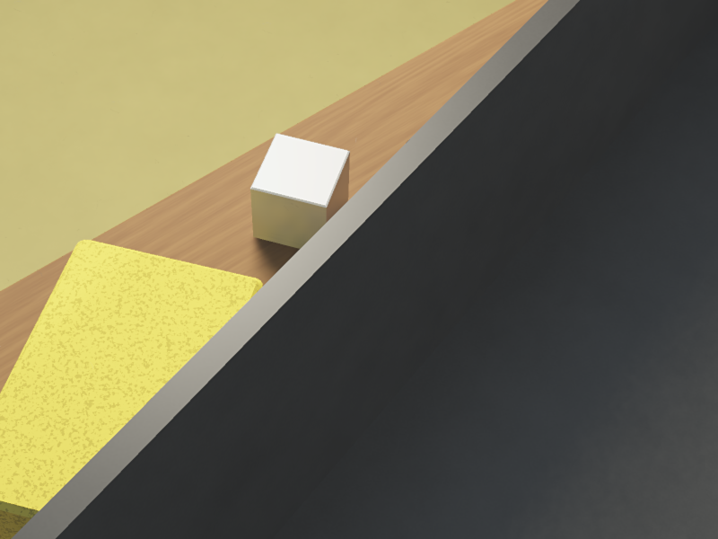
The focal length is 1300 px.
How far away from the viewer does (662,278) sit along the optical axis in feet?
1.579

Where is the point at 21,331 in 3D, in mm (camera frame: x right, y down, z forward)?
(-120, 22, 463)

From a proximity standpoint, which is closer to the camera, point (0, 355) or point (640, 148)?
point (0, 355)

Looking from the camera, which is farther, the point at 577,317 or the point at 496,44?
the point at 496,44

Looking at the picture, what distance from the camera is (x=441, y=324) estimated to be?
45.0 cm

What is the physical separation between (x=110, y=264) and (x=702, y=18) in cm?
27.3

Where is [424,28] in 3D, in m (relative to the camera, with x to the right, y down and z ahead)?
(0.074, -0.270, 1.455)

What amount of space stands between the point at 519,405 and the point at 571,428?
0.019 m

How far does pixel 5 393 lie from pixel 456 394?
15.0 centimetres

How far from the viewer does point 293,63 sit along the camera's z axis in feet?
4.644

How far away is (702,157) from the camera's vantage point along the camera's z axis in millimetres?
519

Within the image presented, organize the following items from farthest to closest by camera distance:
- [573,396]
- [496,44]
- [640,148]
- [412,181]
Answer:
1. [496,44]
2. [640,148]
3. [573,396]
4. [412,181]

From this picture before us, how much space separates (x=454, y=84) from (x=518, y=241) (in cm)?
9.6

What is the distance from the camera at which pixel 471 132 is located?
0.377m

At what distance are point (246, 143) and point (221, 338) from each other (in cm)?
103.7

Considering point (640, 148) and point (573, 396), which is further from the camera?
point (640, 148)

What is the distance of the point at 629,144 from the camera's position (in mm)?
522

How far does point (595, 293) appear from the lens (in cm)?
47.6

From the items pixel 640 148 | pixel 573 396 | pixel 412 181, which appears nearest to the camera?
pixel 412 181

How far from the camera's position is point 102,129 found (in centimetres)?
134.8

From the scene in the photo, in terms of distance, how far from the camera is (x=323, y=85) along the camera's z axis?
54.95 inches

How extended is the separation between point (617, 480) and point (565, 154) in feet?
0.394

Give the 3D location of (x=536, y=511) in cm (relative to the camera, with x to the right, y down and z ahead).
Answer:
(5.8, 7.9, 42.2)
